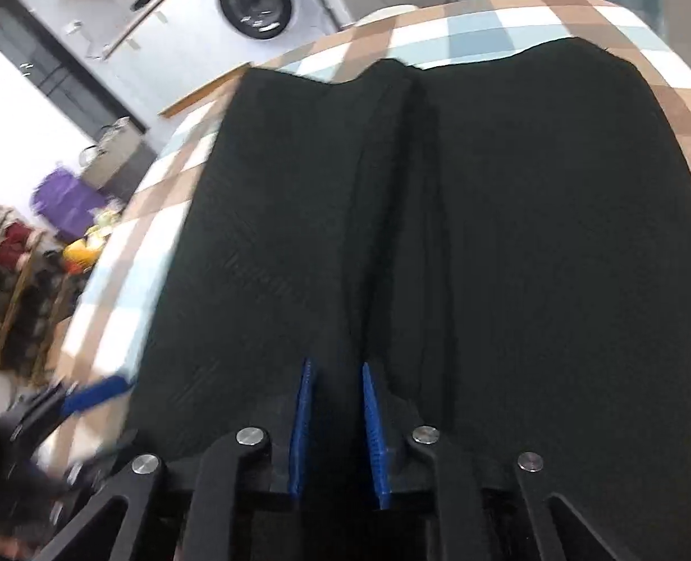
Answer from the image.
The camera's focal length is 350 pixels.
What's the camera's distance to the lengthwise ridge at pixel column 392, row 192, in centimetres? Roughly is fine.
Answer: 16 centimetres.
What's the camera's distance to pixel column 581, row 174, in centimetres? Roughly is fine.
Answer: 14 centimetres.
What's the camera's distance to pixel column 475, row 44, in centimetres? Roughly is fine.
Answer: 27 centimetres.
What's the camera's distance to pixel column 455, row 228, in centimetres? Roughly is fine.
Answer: 15 centimetres.
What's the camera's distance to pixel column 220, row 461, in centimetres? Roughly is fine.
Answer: 6 centimetres.
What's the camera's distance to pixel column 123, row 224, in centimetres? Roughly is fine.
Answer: 45 centimetres.
